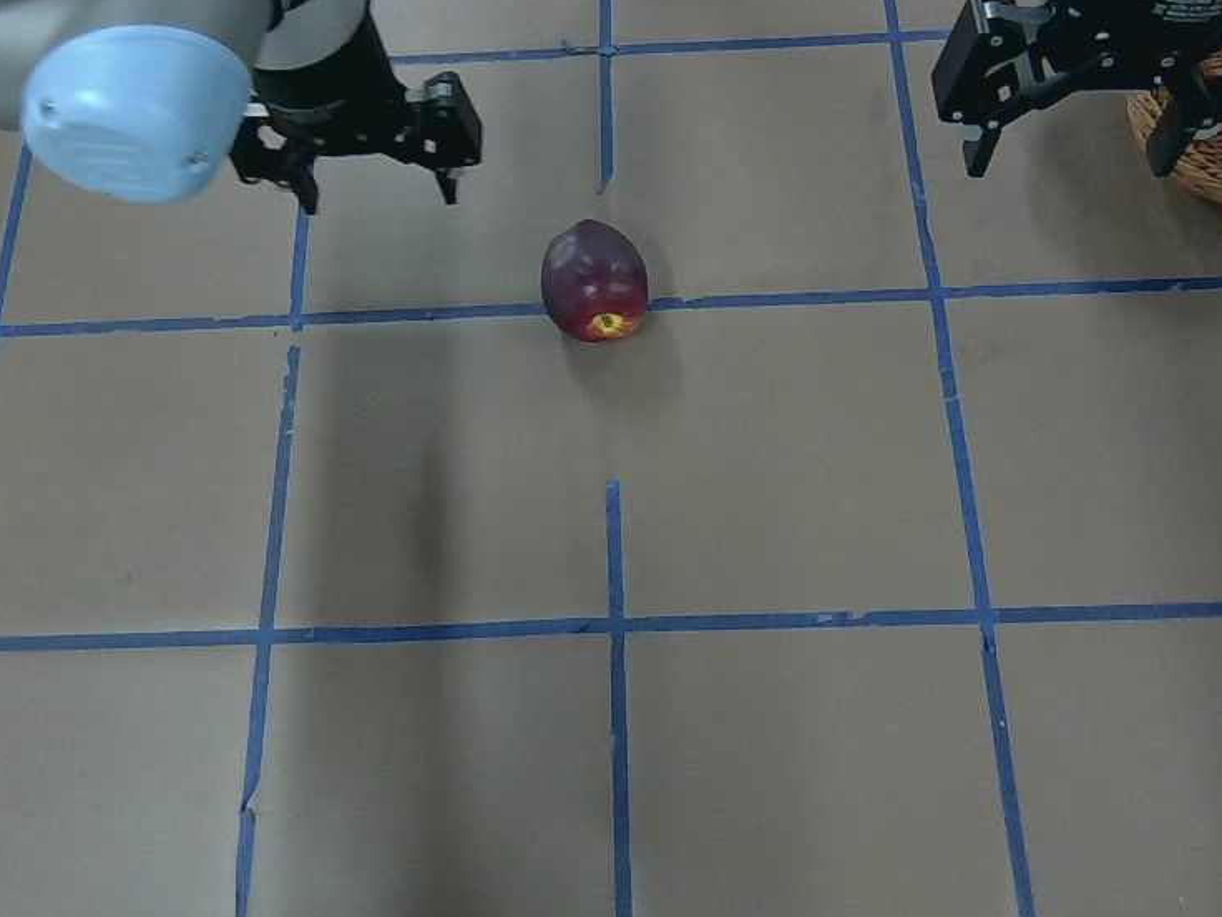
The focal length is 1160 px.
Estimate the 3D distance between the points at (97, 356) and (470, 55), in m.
0.39
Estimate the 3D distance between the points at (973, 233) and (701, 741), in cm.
43.3
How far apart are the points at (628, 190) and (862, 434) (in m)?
0.26
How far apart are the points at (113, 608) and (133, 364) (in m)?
0.19
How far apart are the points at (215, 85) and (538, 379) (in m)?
0.45
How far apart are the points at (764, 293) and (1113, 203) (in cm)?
28.3
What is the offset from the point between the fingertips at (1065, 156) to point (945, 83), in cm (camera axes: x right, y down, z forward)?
-7.4, -2.8, -4.2
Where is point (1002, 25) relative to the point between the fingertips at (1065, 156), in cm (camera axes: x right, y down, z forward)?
-6.5, -4.3, -9.1
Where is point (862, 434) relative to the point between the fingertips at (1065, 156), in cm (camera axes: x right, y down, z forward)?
-4.3, 16.3, 24.6
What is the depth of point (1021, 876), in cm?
71.2
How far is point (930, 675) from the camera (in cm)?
76.3
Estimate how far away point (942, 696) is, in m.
0.75
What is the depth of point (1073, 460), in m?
0.81
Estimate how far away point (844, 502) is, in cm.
80.9
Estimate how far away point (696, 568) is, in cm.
79.7
